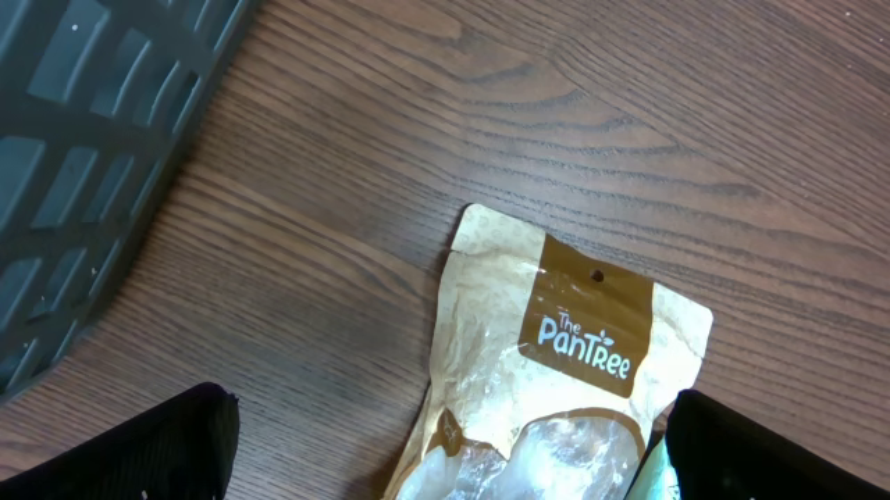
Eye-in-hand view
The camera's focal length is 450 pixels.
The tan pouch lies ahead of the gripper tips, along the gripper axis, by 0.099 metres.
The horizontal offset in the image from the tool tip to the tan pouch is 0.060 metres right.
